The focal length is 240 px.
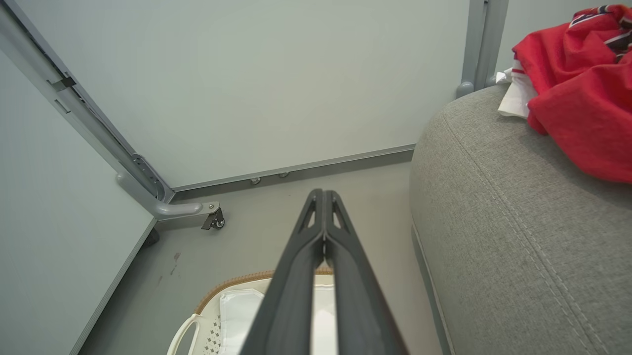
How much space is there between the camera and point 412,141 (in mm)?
706

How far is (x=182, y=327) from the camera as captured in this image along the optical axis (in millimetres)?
377

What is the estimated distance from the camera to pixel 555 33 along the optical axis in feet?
0.722

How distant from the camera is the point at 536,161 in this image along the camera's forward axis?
0.223 metres

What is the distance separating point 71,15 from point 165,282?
69.1cm

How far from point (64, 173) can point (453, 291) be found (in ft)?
2.581

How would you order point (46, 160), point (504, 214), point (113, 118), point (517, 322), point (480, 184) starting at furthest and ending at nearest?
1. point (113, 118)
2. point (46, 160)
3. point (480, 184)
4. point (504, 214)
5. point (517, 322)

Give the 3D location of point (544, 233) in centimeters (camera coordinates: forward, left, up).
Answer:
(18.6, -18.3, -4.6)

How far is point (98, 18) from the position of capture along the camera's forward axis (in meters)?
0.510

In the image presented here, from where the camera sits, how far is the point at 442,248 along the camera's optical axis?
30.0 cm

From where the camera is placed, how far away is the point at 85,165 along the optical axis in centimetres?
57.0

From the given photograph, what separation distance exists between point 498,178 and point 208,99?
2.126 feet

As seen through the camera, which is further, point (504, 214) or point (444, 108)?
point (444, 108)

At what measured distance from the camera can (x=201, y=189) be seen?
3.106 feet

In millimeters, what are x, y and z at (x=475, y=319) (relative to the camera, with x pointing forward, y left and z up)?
(229, -156, -139)

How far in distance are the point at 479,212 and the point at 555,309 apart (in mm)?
98

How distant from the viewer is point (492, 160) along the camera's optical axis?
10.01 inches

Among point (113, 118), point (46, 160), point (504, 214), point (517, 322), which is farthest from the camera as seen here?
point (113, 118)

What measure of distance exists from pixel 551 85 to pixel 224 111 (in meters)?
0.652

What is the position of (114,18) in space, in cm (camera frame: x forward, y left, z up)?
(51.1, 44.9, 35.4)

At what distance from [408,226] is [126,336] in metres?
0.747

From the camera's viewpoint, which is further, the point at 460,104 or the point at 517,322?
the point at 460,104
